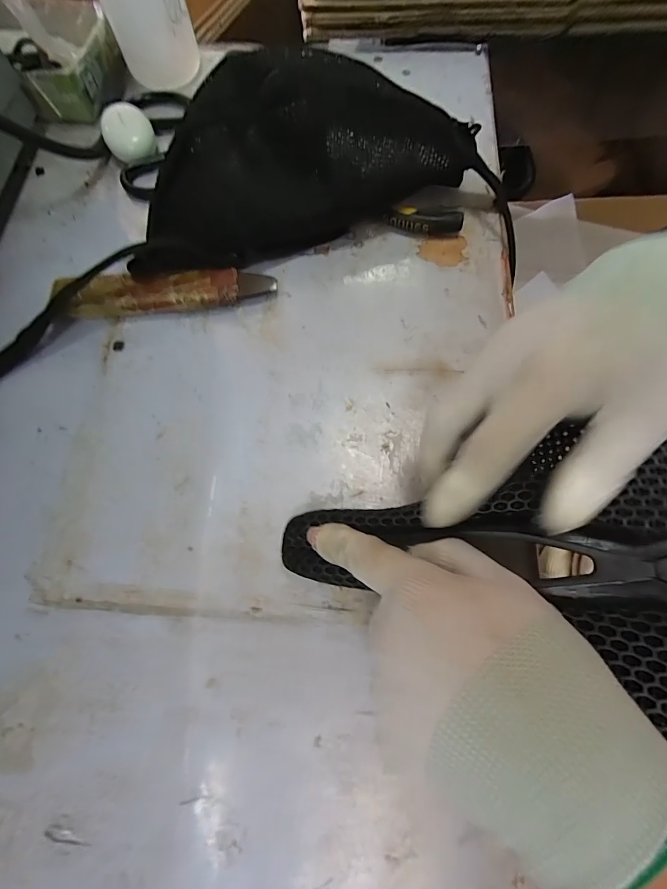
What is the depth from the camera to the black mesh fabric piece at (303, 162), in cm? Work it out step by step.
Edges: (160, 165), (478, 129)
Actual size parallel to the image plane ≈ 26.4 cm
Apparent size = sqrt((478 - 160)^2 + (165 - 129)^2) = 320 px
Focal length ≈ 370 px
Depth = focal length * actual size / apparent size = 370 * 26.4 / 320 = 30.5 cm
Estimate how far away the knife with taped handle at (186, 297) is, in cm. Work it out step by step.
Edges: (73, 299), (277, 286)
Actual size parallel to the image plane ≈ 17.1 cm
Apparent size = sqrt((277 - 73)^2 + (299 - 286)^2) = 204 px
Depth = focal length * actual size / apparent size = 370 * 17.1 / 204 = 31.0 cm
